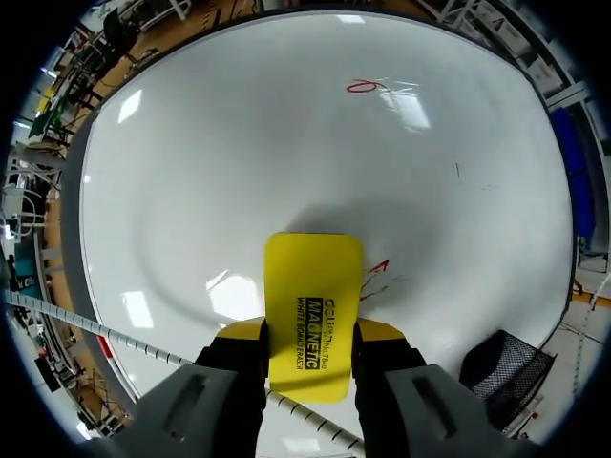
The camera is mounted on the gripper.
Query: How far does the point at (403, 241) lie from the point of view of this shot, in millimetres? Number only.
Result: 135
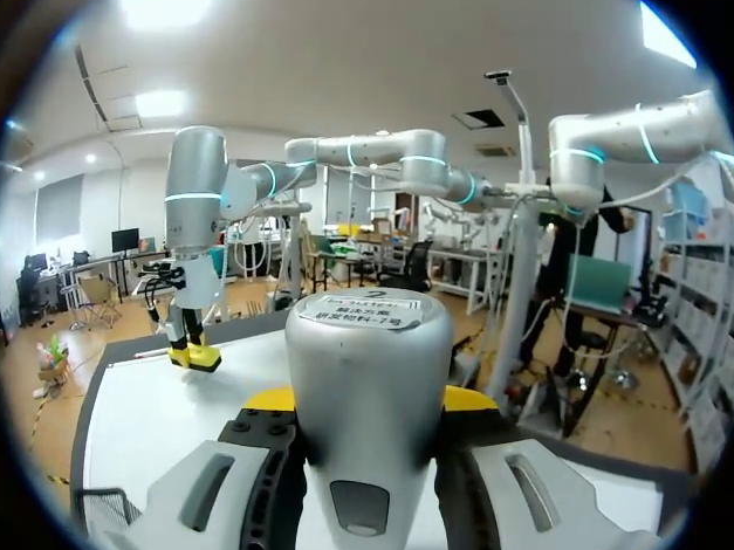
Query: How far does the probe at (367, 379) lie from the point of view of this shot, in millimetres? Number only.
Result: 58
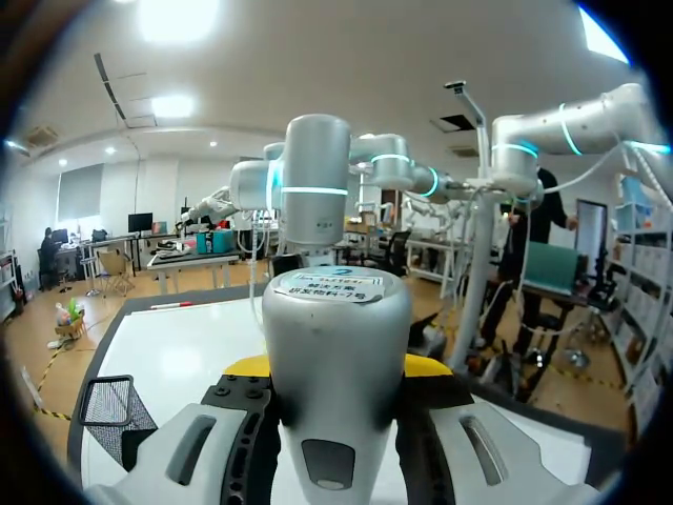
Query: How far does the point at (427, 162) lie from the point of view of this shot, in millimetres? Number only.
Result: 4649
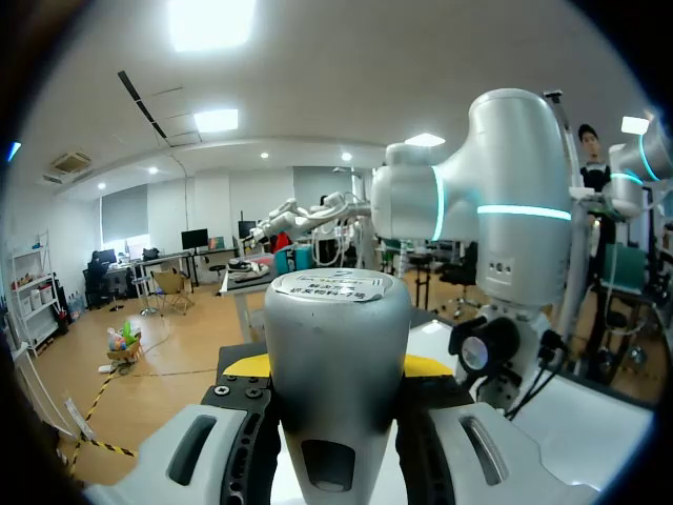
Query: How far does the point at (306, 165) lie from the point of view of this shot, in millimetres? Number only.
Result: 4902
